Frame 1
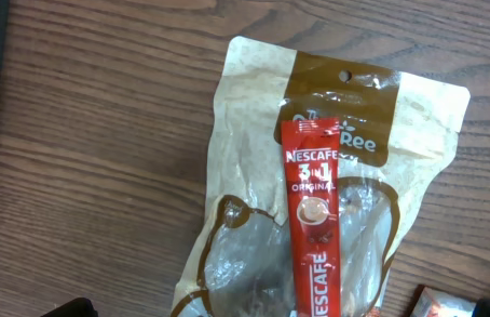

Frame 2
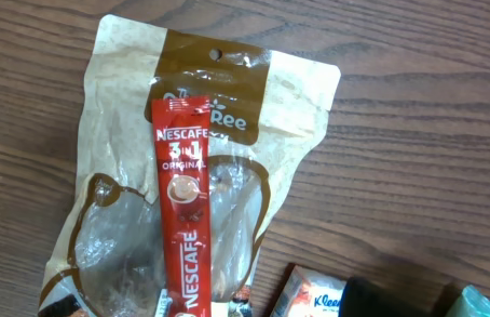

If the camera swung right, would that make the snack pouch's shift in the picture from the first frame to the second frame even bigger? Yes.
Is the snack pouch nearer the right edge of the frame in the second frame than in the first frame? No.
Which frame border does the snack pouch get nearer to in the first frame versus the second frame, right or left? Right.
